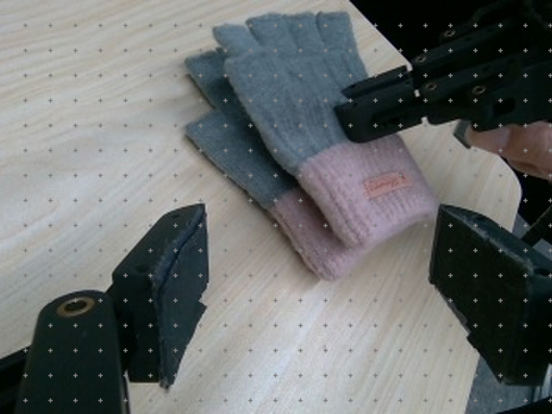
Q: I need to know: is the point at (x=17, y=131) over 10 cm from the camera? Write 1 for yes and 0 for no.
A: 1
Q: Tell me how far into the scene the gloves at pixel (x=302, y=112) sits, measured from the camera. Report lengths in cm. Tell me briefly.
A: About 19.3 cm from the camera.
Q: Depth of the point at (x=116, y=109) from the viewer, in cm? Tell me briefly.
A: About 19.9 cm.
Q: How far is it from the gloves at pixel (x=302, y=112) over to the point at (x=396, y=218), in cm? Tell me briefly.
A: About 7.2 cm, straight-line.
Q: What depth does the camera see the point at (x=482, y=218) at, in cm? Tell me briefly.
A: 8.7 cm from the camera.
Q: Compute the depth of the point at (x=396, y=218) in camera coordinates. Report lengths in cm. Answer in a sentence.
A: Its depth is about 18.7 cm.
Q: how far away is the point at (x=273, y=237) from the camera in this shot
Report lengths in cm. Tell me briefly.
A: About 20.7 cm from the camera.
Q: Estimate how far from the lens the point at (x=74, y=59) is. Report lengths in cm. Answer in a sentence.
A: That's 20.1 cm.
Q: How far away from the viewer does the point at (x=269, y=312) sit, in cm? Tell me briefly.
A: 18.6 cm or so.
